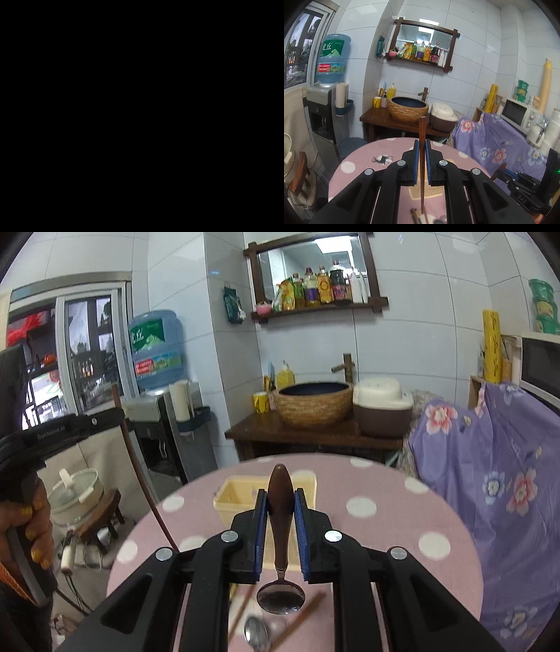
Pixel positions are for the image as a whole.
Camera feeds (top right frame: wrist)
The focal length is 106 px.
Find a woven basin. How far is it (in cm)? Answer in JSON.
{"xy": [408, 110], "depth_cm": 82.5}
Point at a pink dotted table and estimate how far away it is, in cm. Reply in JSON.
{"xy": [361, 155], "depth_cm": 43.6}
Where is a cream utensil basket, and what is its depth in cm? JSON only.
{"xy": [427, 193], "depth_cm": 29.6}
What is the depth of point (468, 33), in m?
0.947
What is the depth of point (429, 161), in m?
0.084
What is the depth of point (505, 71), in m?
0.980
